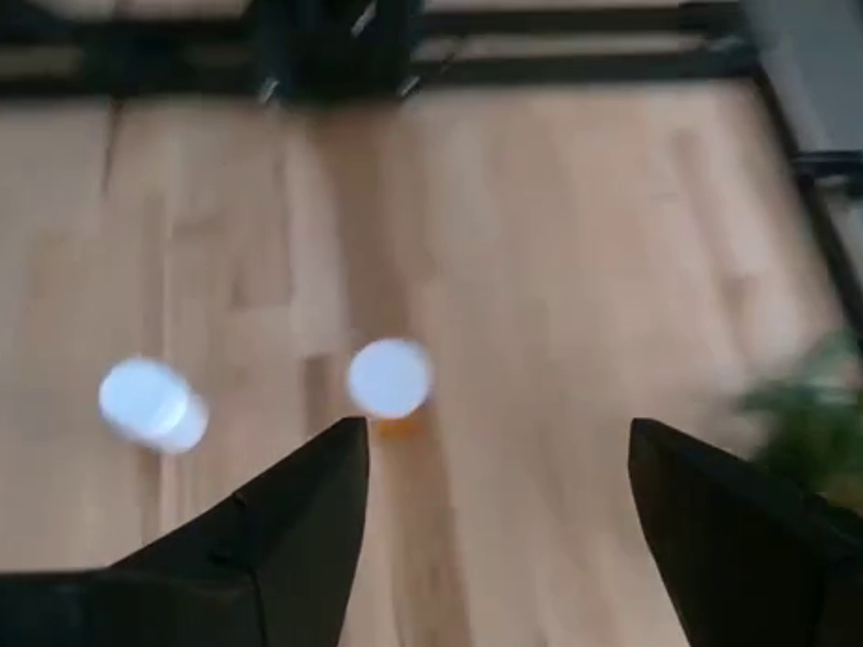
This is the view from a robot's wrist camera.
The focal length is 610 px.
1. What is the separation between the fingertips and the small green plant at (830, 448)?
286 millimetres
